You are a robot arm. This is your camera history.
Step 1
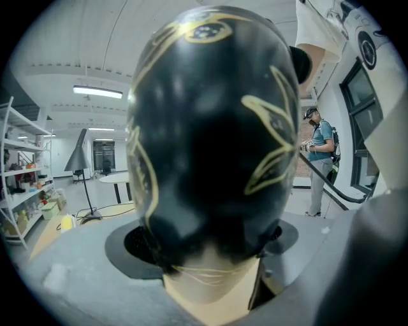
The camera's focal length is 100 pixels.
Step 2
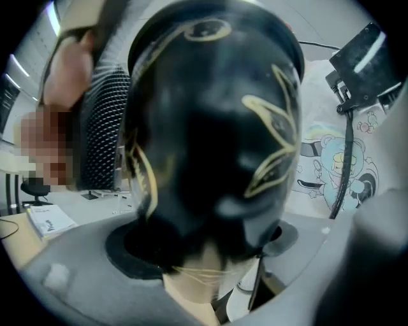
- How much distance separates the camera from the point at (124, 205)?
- Roughly 1.98 metres from the viewpoint.
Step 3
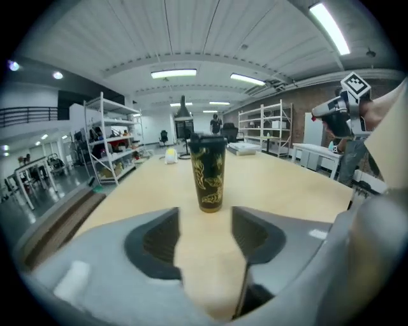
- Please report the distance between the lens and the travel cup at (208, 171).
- Close to 0.19 metres.
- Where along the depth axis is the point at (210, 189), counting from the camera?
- Somewhere near 0.21 metres.
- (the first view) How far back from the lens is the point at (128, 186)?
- 1.35 metres from the camera.
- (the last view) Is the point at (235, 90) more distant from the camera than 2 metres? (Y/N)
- Y
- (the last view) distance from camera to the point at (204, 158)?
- Maybe 0.18 metres.
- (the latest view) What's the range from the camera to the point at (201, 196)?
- Its depth is about 0.22 metres.
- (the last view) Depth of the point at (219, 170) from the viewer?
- Close to 0.20 metres.
